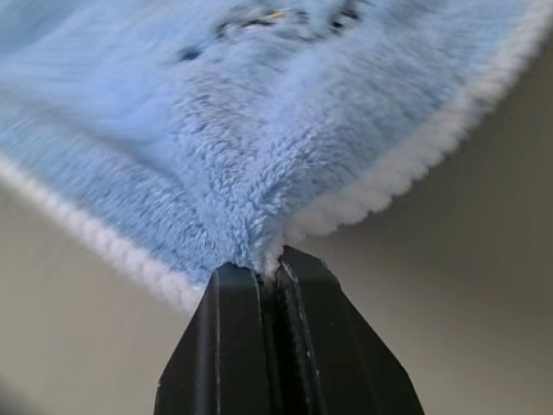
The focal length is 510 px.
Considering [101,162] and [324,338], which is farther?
[101,162]

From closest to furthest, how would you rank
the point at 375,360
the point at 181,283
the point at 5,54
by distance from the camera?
the point at 375,360, the point at 181,283, the point at 5,54

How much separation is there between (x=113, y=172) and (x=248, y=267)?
5.6 cm

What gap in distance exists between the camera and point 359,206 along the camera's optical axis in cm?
10.6

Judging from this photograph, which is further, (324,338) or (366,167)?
(366,167)

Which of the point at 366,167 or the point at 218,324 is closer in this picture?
the point at 218,324

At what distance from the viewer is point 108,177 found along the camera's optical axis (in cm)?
12.3

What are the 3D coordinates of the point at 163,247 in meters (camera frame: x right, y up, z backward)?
(-0.024, -0.009, -0.105)

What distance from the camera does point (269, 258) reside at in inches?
3.36

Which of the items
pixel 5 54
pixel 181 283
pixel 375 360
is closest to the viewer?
pixel 375 360

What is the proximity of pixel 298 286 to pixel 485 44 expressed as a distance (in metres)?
0.095

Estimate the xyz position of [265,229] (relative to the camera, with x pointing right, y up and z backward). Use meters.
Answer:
(-0.002, -0.004, -0.087)

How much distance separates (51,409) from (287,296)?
0.169 meters

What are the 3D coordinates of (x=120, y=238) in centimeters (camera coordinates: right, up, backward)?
(-3.6, -0.7, -11.2)

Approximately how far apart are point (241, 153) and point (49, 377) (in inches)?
6.29

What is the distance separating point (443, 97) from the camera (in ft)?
0.405

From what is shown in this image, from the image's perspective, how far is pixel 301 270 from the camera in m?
0.080

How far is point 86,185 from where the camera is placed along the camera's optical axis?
0.125m

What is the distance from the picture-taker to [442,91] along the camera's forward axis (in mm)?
124

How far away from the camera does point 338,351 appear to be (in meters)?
0.066

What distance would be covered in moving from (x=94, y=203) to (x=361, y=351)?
0.080 m

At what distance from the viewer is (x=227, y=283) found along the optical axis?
0.077 metres
